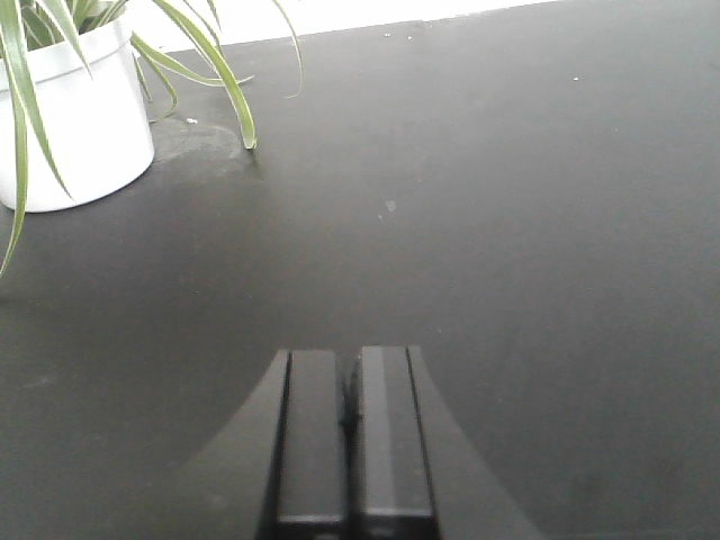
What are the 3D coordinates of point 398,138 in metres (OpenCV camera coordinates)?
(0.045, -0.097, 0.497)

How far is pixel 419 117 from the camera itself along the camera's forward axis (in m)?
0.53

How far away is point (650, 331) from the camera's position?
11.19 inches

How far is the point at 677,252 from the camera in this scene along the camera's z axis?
0.33 metres

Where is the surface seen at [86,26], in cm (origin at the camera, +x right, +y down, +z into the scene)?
(-20.6, -17.3, 43.7)

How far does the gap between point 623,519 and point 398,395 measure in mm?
166

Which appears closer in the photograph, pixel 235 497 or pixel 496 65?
pixel 235 497

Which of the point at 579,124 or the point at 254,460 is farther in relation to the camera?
the point at 579,124

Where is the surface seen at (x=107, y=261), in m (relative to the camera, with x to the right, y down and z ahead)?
(-0.174, 0.010, 0.402)

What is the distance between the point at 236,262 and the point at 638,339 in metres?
0.25

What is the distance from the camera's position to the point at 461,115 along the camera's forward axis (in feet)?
1.70

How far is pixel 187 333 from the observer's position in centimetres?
33.0

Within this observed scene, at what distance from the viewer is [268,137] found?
1.766 feet

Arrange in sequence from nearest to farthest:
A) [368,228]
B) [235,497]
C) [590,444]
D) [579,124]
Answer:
[235,497] → [590,444] → [368,228] → [579,124]

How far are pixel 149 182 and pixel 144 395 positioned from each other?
24.7 centimetres

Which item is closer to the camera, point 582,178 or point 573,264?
point 573,264

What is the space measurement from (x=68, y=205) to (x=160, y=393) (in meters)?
0.24

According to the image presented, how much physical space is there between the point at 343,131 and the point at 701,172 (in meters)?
0.29

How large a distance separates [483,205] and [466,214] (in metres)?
0.02

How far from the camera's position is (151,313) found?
1.149ft

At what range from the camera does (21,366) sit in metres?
0.33

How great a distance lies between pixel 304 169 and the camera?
476 millimetres

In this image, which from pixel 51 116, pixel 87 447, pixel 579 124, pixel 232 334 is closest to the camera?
pixel 87 447
